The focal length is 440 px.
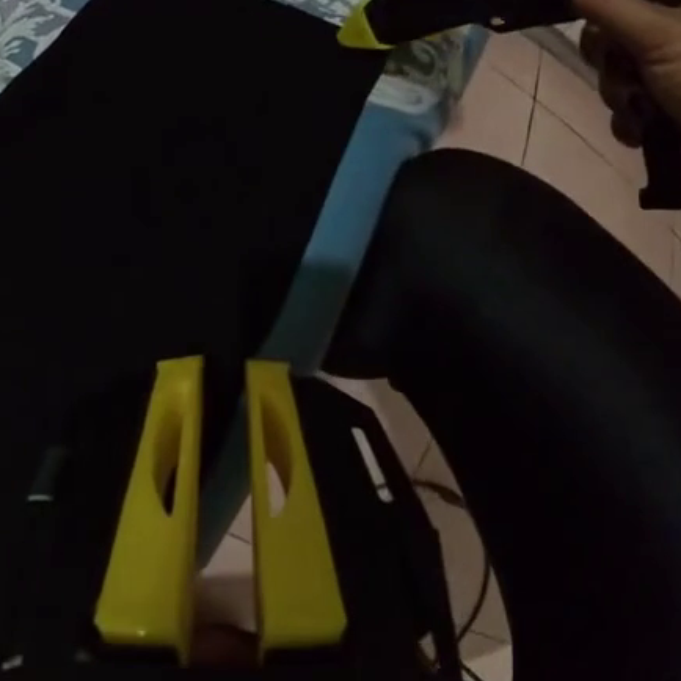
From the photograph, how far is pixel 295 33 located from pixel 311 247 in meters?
0.167

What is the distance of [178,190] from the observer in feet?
0.767

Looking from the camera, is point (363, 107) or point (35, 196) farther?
point (363, 107)

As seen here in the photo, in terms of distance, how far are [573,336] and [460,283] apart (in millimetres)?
71

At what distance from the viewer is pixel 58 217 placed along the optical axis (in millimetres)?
209

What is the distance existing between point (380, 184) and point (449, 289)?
8.6cm

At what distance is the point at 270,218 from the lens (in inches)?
9.86

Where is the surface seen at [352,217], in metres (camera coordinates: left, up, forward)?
(-0.009, 0.078, 0.281)

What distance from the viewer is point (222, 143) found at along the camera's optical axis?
0.812ft

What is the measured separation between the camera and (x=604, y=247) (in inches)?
9.60

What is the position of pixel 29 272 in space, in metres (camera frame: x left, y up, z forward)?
(0.167, 0.041, 0.199)

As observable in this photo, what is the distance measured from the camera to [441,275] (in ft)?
0.875

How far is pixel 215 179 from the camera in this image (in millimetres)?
242

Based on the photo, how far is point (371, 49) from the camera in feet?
0.945

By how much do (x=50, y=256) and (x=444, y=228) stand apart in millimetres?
229

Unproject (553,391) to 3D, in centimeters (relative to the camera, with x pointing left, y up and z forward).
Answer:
(-11.7, -2.5, 23.2)

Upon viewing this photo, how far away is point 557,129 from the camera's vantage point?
4.547 feet

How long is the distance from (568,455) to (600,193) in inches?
60.92

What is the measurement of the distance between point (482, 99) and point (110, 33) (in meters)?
1.321
